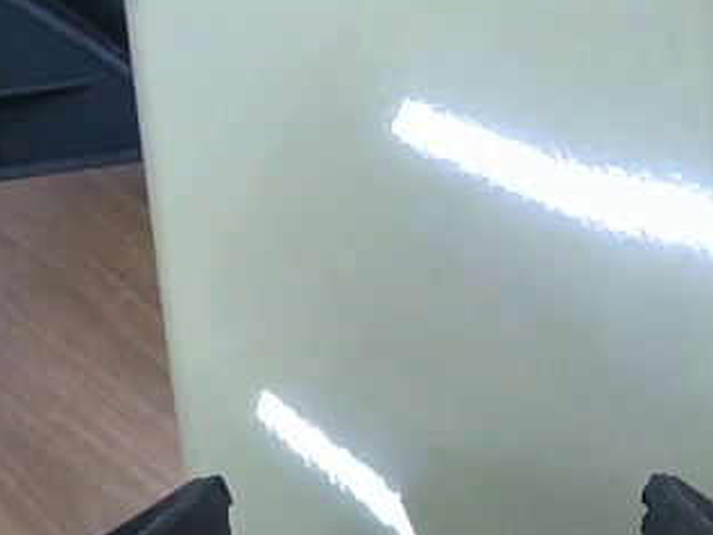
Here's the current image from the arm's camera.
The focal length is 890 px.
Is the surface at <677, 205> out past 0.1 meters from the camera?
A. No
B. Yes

B

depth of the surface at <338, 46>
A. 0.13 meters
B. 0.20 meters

B

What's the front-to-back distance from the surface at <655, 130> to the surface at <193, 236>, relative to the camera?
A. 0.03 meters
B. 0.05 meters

B

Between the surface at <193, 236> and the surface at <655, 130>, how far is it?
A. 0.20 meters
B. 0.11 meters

B

